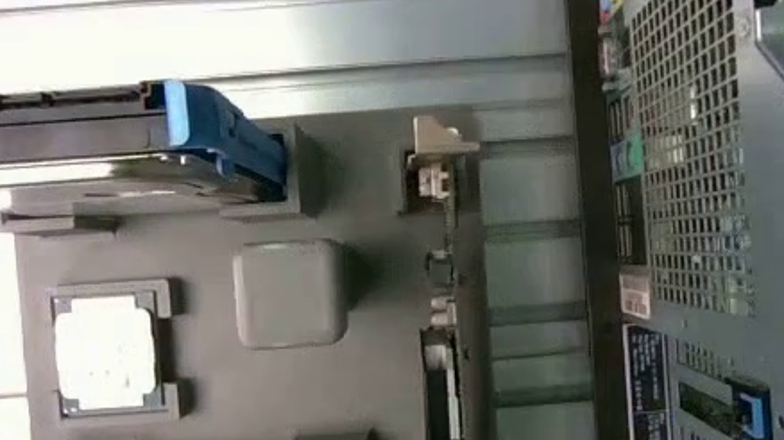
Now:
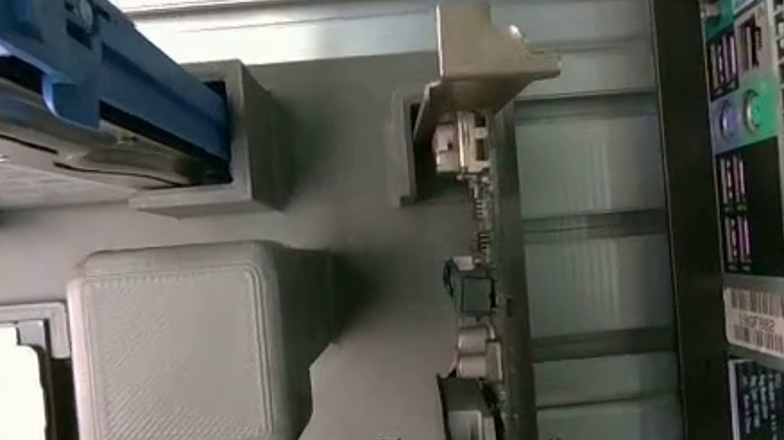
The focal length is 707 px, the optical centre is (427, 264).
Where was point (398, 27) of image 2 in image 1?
[397, 90]
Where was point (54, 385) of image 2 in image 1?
[159, 336]
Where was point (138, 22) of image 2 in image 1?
[215, 84]
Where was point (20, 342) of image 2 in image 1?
[137, 306]
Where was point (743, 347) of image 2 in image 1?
[630, 315]
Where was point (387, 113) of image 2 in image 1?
[389, 152]
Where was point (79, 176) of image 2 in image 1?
[203, 198]
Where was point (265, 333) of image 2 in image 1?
[328, 282]
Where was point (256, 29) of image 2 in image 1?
[298, 90]
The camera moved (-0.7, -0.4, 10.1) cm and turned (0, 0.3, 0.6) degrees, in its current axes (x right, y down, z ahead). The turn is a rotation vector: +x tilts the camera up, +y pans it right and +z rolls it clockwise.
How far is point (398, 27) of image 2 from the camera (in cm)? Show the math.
Same point in image 1: (397, 90)
Lens distortion: small
Without the rotation = (397, 90) rotated by (0, -0.3, -0.6) degrees = (391, 90)
Disparity in y = 90 - 27 = 63 px
Pixels from centre = 90 - 264 = -174 px
Depth = (focal length * move down - pixels from centre * move ahead) / disparity = (707 * (-0.4) - (-174) * 10.1) / 63 = (-282.8 - (-1757.4)) / 63 = 1474.6 / 63 = 23.4 cm
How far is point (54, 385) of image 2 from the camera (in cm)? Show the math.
Same point in image 1: (159, 336)
Lens distortion: small
Without the rotation = (159, 336) rotated by (0, -0.3, -0.6) degrees = (156, 339)
Disparity in x = 156 - 54 = 102 px
Pixels from centre = 156 - 427 = -271 px
Depth = (focal length * move right - pixels from centre * move ahead) / disparity = (707 * (-0.7) - (-271) * 10.1) / 102 = (-494.9 - (-2737.1)) / 102 = 2242.2 / 102 = 22.0 cm
